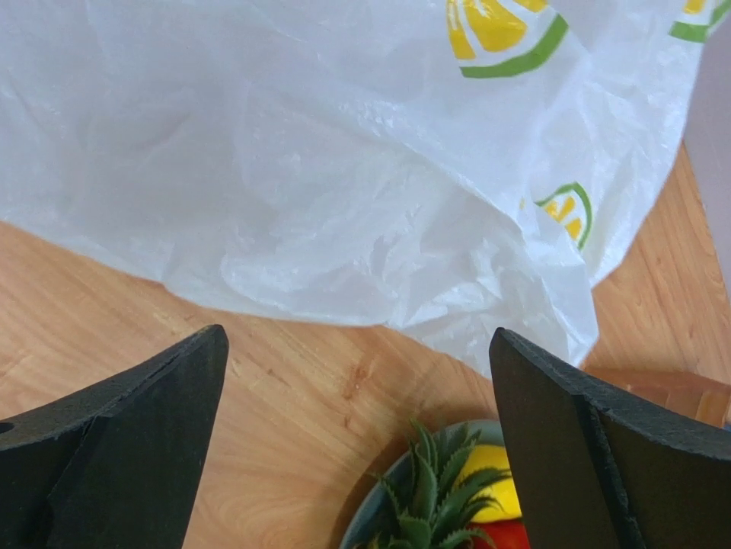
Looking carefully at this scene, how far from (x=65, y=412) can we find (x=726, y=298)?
0.795 meters

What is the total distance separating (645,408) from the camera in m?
0.094

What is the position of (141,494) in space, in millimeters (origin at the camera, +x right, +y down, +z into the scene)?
(-43, 42, 93)

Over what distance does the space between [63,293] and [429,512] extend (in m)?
0.256

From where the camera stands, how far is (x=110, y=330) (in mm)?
257

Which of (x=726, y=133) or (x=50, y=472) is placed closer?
(x=50, y=472)

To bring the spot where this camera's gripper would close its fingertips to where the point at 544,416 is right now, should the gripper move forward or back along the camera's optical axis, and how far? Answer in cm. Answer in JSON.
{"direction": "back", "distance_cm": 4.0}

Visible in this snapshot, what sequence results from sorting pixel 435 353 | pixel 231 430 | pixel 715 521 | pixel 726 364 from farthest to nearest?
pixel 726 364 > pixel 435 353 > pixel 231 430 > pixel 715 521

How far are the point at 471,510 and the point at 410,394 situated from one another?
0.298 ft

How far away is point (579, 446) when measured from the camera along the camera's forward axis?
0.300ft

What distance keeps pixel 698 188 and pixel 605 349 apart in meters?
0.220

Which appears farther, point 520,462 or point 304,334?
point 304,334

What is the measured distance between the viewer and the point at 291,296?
21.6cm

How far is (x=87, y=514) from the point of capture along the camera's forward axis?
74mm

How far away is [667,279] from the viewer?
567 millimetres

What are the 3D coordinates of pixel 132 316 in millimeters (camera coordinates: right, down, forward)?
(-124, 23, 262)

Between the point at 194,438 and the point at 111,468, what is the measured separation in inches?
1.62

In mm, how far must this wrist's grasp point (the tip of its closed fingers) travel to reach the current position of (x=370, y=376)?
215

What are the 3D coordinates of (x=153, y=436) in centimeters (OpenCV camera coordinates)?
(-4.3, 3.3, 9.8)

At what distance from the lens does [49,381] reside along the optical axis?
0.246m

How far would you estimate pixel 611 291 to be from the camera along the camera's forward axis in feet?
1.669

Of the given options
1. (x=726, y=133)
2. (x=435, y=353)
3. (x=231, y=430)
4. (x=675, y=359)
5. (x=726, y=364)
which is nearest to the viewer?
(x=231, y=430)

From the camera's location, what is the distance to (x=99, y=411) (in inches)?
3.31

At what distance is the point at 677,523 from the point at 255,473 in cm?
29.7

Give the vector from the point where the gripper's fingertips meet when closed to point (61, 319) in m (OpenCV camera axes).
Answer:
(-0.150, 0.002, 0.094)

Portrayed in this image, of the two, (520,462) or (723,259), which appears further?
(723,259)

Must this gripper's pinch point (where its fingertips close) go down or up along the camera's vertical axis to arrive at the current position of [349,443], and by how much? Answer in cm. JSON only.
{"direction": "down", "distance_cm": 10.2}
